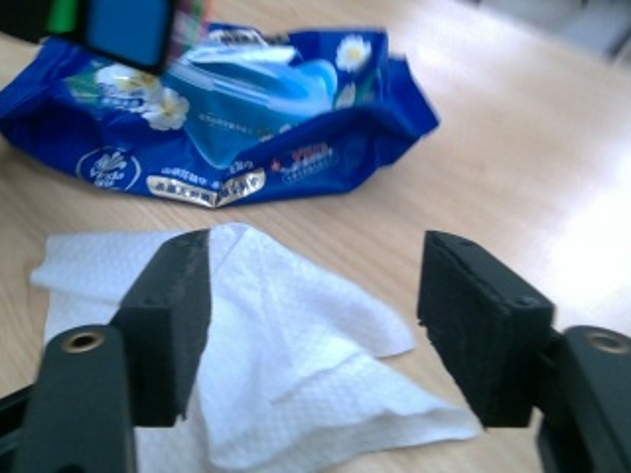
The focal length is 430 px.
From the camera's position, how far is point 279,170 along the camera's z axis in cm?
21.0

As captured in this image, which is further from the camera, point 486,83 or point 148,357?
point 486,83

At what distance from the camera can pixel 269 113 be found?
21.0 cm

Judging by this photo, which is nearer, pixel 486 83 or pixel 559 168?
pixel 559 168

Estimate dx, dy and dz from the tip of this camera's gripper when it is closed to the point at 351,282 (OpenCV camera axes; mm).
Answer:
(16, 13, 72)

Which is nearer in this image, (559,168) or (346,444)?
(346,444)

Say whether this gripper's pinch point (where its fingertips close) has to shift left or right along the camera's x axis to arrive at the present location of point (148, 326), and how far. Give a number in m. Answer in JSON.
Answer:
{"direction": "left", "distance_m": 0.026}

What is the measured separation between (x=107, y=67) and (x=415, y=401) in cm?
21.4

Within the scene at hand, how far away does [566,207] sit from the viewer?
250 mm

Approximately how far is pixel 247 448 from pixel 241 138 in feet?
0.466

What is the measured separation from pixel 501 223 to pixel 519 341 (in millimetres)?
173

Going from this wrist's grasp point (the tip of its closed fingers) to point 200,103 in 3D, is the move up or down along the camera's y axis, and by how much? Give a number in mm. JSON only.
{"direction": "up", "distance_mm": 72}

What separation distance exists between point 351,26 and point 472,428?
32.7 centimetres

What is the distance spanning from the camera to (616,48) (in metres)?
1.428

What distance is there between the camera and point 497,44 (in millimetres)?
390

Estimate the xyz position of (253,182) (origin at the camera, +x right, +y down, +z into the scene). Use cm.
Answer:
(-3.0, -2.6, 20.5)

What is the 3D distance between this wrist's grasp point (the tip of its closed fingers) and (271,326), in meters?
0.063

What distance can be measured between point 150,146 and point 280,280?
0.304 feet

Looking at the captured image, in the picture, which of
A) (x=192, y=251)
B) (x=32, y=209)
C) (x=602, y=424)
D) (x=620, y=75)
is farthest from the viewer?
(x=620, y=75)

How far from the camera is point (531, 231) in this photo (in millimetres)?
233

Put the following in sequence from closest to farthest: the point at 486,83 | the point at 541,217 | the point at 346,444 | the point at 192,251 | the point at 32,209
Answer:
the point at 192,251
the point at 346,444
the point at 32,209
the point at 541,217
the point at 486,83

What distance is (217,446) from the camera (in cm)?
13.5

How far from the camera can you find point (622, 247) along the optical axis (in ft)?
0.775

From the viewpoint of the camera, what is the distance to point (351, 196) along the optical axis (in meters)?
0.226

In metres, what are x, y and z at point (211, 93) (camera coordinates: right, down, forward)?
(-0.050, -0.069, 0.203)

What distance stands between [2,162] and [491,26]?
16.50 inches

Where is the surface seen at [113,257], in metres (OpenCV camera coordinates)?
(-0.085, 0.009, 0.173)
